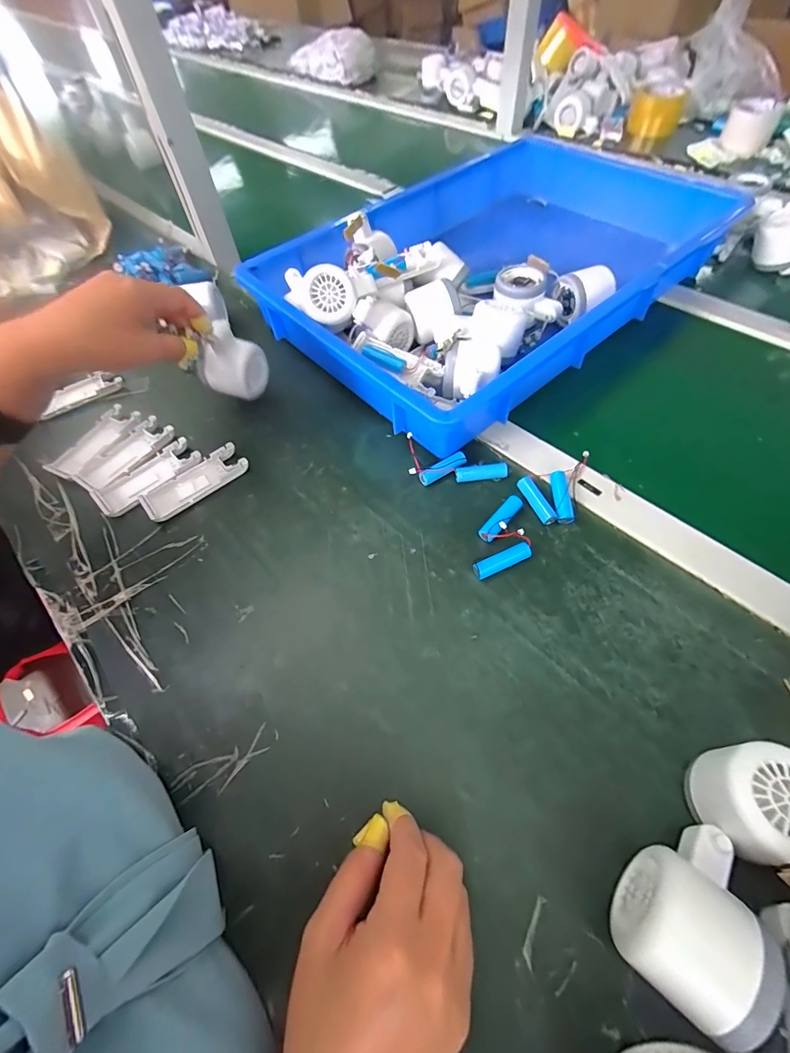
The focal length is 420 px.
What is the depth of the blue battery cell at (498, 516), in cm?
38.3
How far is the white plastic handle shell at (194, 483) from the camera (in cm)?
42.9
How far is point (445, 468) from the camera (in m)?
0.409
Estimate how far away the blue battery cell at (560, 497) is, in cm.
39.1
